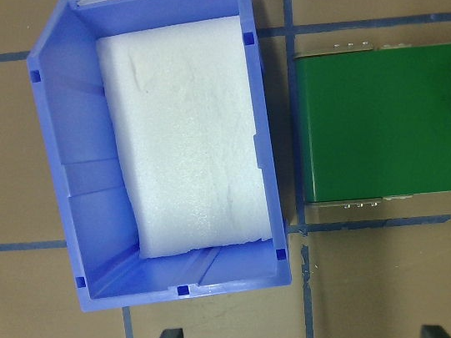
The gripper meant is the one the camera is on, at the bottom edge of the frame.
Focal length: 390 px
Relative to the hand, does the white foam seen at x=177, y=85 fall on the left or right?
My answer: left.
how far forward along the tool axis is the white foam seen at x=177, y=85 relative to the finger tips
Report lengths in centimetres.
29.7 cm more.
